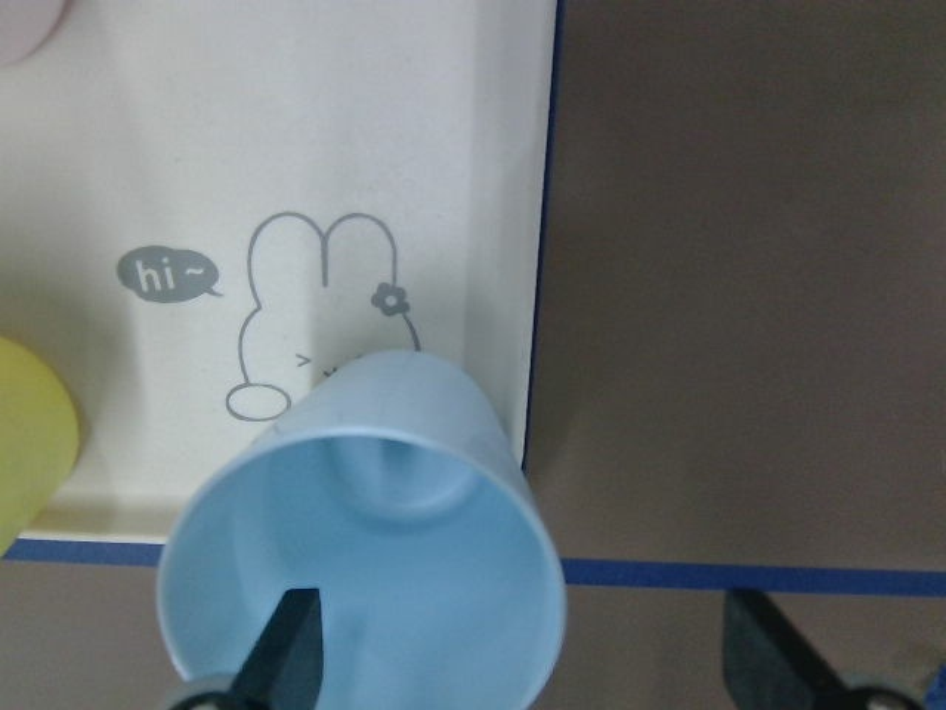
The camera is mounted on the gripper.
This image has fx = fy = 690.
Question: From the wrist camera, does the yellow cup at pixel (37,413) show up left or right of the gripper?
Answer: Left

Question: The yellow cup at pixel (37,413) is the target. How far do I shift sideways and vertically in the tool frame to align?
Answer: 5.1 inches to the left, then 1.6 inches up

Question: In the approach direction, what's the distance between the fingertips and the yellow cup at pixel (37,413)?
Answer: Approximately 1.0 inches

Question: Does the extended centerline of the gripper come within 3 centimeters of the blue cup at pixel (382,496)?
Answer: No

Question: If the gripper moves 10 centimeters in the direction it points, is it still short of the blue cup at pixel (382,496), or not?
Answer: No

